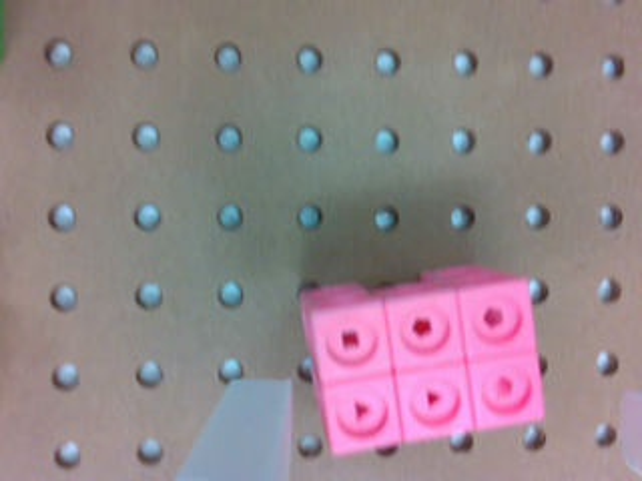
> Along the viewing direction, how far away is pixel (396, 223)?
7.9 inches
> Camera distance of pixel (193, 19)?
7.5 inches
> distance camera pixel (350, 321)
6.3 inches
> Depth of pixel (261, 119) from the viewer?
7.7 inches
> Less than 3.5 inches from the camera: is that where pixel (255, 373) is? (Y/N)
N
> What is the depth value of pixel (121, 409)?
7.7 inches
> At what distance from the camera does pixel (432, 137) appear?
7.9 inches
